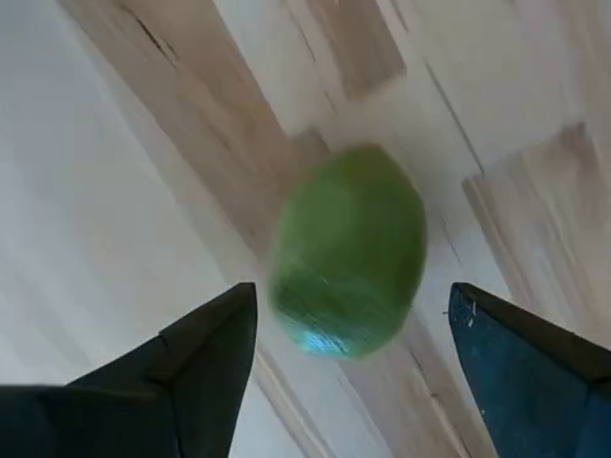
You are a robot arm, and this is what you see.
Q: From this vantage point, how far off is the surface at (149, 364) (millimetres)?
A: Approximately 63 millimetres.
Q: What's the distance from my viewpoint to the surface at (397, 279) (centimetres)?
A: Approximately 10.8 centimetres.
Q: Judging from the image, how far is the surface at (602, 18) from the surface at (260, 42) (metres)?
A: Approximately 0.109 metres.
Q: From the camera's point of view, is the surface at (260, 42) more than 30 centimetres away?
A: No.
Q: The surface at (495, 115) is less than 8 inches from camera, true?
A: Yes.
